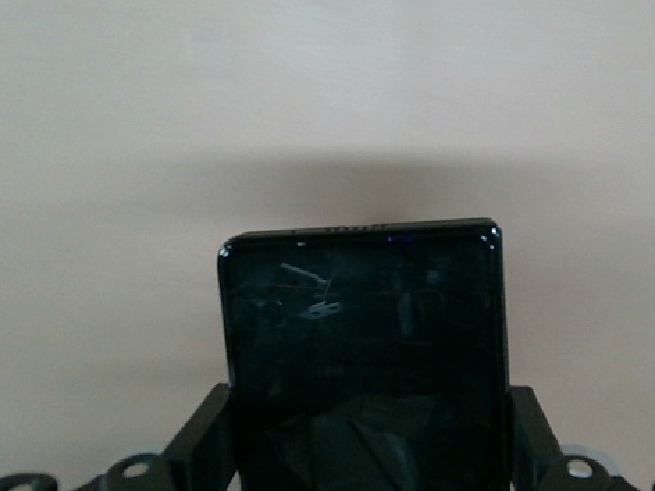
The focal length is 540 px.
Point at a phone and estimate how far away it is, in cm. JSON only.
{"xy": [365, 333], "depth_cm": 13.3}
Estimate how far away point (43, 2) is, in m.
0.231
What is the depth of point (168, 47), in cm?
23.7
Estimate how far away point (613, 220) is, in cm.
26.0
